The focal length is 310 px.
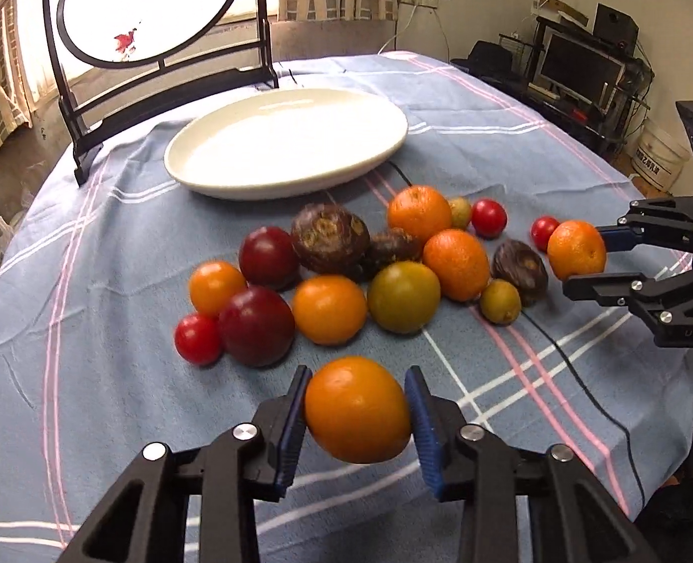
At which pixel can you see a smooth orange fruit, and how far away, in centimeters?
(357, 410), 8.5 centimeters

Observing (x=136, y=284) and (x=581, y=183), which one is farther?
(x=581, y=183)

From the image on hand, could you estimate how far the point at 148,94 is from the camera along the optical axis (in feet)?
2.600

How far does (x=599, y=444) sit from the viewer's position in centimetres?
11.2

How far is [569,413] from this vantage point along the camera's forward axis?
13.0 centimetres

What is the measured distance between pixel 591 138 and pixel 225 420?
124.2 centimetres

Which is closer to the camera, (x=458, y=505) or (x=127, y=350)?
(x=458, y=505)

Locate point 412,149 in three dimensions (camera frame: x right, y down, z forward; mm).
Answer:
(70, -144, 307)

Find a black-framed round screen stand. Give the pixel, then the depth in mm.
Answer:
[163,71], 329 mm

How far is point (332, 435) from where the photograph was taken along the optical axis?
0.282 ft

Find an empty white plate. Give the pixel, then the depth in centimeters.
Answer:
(392,140), 26.5 centimeters

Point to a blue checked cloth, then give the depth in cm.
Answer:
[113, 420], 12.7 cm

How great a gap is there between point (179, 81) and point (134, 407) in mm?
1174

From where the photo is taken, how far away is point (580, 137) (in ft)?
2.418

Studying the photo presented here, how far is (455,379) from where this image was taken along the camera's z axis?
15.1 centimetres

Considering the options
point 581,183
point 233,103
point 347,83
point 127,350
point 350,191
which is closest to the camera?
point 127,350

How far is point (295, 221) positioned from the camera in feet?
0.533

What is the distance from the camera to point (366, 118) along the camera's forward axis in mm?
332

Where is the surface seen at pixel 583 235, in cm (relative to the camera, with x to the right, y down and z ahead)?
(14.0, -3.0, 14.1)

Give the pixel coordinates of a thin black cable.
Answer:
[586, 385]

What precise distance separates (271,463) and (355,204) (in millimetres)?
215
